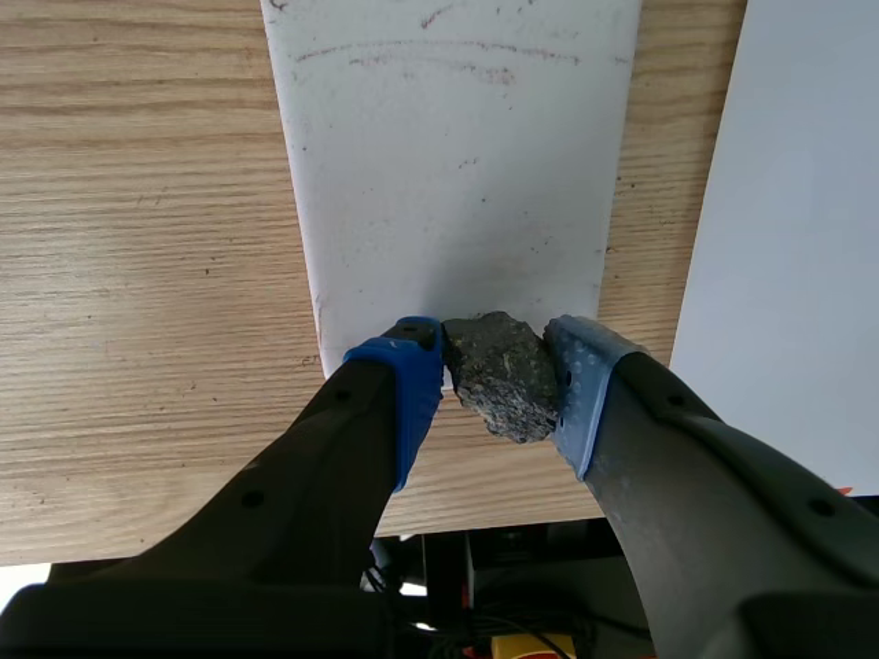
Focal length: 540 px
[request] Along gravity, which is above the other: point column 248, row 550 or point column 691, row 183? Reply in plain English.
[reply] Point column 248, row 550 is higher.
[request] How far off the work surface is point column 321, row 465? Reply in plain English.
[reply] Its height is 2.0 inches.
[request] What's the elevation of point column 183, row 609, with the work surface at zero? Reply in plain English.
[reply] It's 3.1 inches up.
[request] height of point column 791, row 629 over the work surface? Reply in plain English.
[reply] Its height is 3.3 inches.
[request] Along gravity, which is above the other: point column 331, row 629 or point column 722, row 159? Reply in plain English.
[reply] It's point column 331, row 629.
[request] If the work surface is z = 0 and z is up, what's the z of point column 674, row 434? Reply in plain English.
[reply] Its height is 1.9 inches.
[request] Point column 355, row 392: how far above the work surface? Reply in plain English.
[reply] Its height is 1.2 inches.
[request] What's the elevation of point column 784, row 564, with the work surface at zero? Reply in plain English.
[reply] It's 2.9 inches up.
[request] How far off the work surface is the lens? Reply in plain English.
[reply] It's 4.4 inches up.
